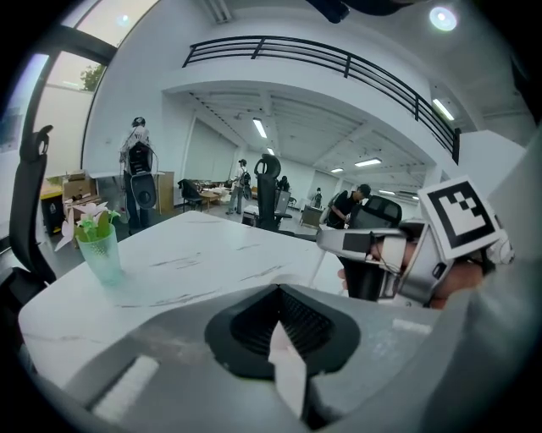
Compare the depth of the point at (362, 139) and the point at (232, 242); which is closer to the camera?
The point at (232, 242)
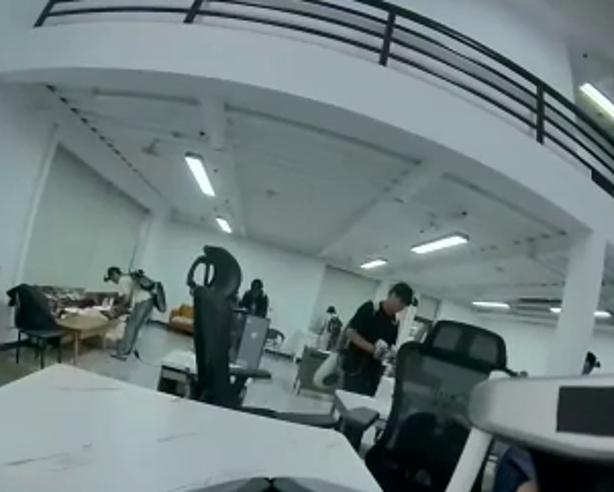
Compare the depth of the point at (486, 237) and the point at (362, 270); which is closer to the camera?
The point at (486, 237)
